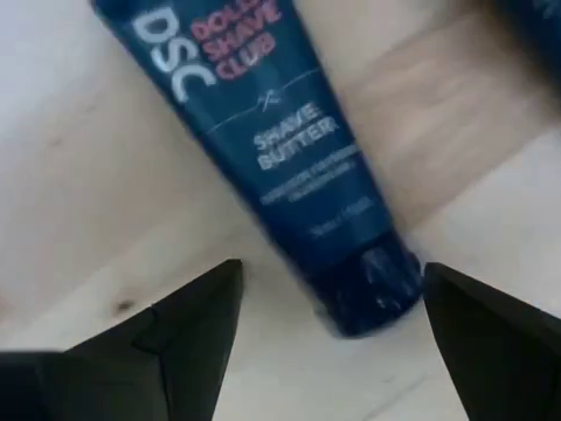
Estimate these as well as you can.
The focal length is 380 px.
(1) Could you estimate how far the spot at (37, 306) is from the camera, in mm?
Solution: 104 mm
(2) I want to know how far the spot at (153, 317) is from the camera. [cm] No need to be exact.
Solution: 7 cm
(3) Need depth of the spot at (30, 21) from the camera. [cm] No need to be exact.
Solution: 9 cm
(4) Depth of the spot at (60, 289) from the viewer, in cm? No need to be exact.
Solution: 10 cm
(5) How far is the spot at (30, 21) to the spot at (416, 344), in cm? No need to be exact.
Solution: 13 cm
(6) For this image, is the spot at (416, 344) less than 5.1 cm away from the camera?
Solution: nope
